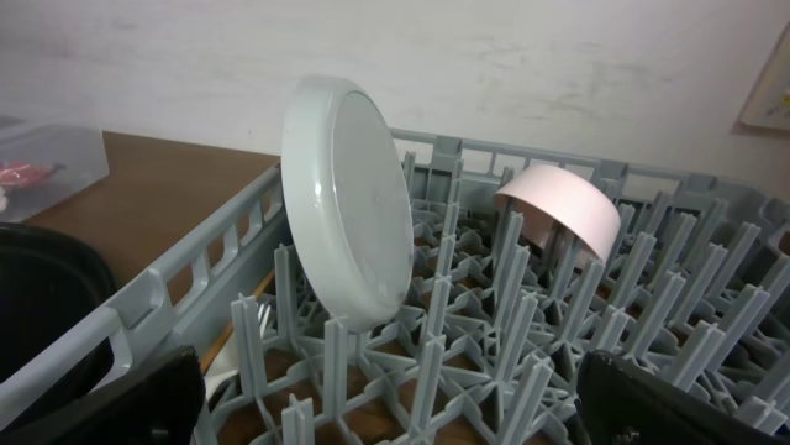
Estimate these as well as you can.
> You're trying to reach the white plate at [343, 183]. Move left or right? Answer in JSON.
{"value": "left"}
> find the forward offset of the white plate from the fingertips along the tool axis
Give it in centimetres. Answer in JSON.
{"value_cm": 14.5}
